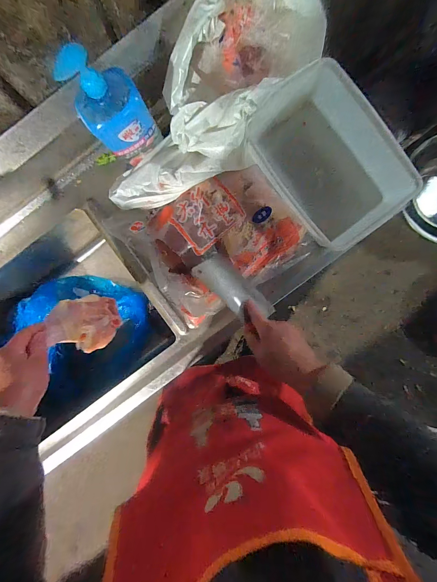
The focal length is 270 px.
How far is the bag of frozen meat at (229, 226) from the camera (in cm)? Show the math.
Endpoints: (158, 287), (288, 205)
True size ≈ 33.8 cm
Apparent size = √((288 − 158)² + (287 − 205)²) = 154 px
Distance from the camera = focal length × true size / apparent size = 270 × 33.8 / 154 = 59.3 cm
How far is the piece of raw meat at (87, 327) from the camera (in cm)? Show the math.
Endpoints: (43, 321), (122, 321)
True size ≈ 15.3 cm
Apparent size = 122 − 43 = 79 px
Distance from the camera = focal length × true size / apparent size = 270 × 15.3 / 79 = 52.3 cm
